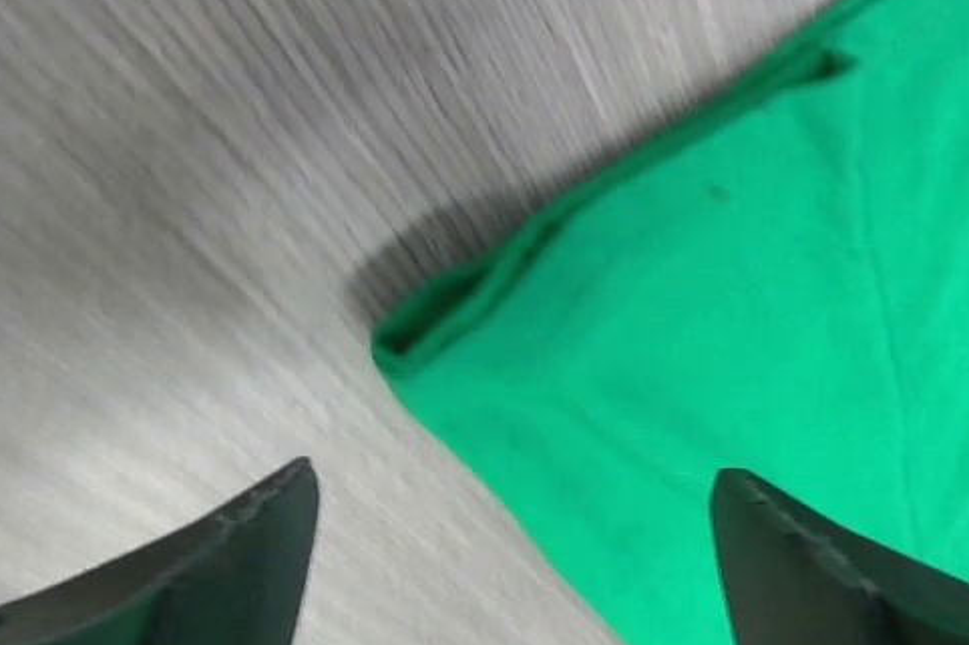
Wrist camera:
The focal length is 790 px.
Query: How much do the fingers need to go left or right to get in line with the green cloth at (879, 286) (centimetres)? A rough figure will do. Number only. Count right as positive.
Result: +11
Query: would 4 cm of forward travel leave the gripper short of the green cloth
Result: yes
